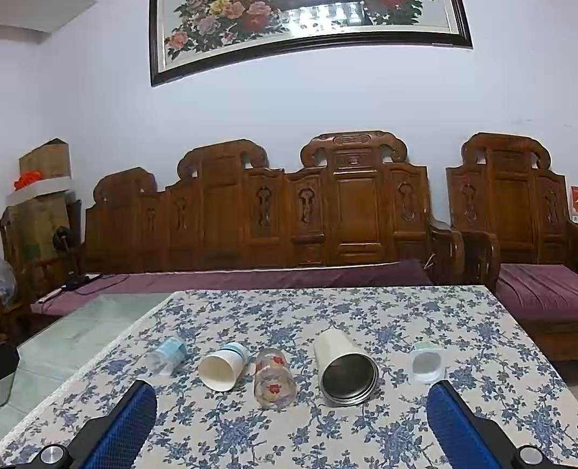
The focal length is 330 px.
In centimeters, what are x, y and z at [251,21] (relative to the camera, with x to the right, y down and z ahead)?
(-20.4, -121.8, 159.6)

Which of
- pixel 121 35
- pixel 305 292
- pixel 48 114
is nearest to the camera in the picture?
pixel 305 292

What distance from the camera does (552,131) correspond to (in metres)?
1.322

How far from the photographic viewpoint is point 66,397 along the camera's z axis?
1.616 feet

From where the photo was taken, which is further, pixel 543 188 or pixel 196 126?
pixel 196 126

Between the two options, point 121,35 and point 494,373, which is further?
point 121,35

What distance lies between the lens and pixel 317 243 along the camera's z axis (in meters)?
1.619

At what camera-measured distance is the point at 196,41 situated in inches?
66.13

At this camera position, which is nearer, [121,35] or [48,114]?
[121,35]

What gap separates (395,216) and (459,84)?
0.799 metres

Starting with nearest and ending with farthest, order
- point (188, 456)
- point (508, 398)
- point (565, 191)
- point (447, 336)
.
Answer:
point (188, 456)
point (508, 398)
point (447, 336)
point (565, 191)

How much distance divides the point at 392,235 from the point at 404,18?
1183 millimetres

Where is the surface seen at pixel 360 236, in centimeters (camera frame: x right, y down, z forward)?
(33.8, 0.6, 157.2)

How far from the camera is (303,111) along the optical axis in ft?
5.375

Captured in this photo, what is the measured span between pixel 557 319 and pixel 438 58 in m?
1.340

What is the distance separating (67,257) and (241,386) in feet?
6.121

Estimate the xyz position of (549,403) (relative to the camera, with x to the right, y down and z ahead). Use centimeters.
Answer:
(41.7, 24.4, 35.5)

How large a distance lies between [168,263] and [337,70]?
54.77 inches

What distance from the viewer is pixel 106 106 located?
189.6 centimetres

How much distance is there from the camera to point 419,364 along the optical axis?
480mm

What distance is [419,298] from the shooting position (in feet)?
2.720

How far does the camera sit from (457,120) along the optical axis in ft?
4.796

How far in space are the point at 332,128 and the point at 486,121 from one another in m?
0.804
